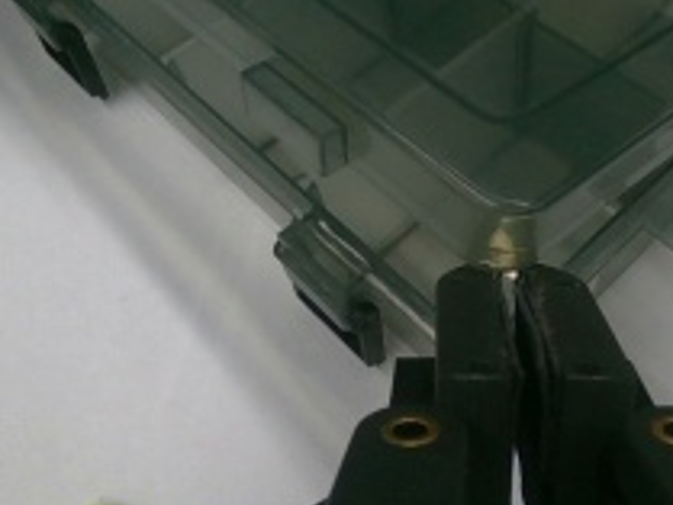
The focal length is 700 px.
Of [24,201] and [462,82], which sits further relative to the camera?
[24,201]

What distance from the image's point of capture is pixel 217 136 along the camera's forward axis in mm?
154

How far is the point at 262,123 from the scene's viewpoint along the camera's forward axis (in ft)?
0.457

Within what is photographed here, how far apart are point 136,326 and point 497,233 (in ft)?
0.360

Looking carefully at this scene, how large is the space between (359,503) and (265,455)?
100 millimetres

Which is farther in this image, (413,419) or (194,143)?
(194,143)

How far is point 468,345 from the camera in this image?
0.261 feet

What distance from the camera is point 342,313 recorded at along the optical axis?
0.139 m

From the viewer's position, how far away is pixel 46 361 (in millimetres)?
180

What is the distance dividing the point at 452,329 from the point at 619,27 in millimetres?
100

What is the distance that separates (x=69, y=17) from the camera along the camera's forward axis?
196mm

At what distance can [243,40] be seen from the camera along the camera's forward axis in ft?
0.488

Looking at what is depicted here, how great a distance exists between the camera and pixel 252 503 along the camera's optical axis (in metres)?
0.151

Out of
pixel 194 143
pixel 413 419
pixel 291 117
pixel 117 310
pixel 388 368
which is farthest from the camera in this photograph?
pixel 194 143

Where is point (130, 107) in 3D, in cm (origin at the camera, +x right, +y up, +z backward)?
(-5.9, 4.2, -22.0)

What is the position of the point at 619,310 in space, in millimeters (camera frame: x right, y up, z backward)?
(66, -13, -156)

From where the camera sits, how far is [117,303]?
0.185 metres

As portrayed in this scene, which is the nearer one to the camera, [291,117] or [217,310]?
[291,117]

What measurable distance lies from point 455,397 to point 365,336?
0.071 metres

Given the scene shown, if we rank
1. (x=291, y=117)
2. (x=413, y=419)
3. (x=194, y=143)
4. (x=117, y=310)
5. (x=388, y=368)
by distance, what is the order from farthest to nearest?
1. (x=194, y=143)
2. (x=117, y=310)
3. (x=388, y=368)
4. (x=291, y=117)
5. (x=413, y=419)

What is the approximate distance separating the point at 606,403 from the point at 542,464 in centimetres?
1.1

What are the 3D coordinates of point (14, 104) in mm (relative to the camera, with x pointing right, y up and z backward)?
(-94, 43, -229)
